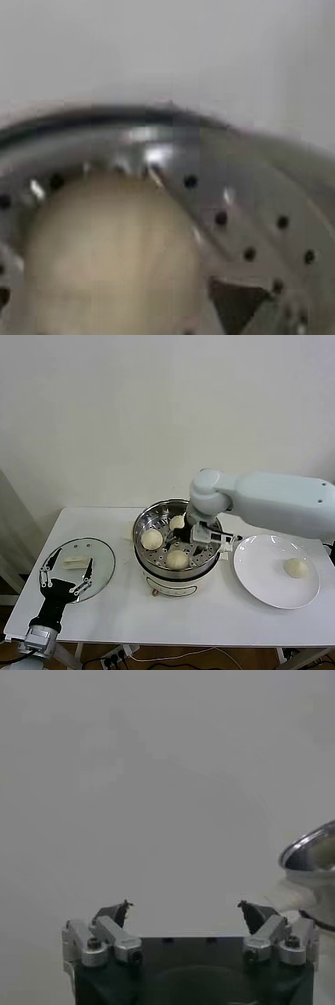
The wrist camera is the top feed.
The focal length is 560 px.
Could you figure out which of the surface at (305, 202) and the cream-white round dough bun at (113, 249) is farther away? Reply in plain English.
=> The farther one is the surface at (305, 202).
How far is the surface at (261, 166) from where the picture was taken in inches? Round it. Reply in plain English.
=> Approximately 10 inches.
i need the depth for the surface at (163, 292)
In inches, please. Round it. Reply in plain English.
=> Roughly 10 inches.
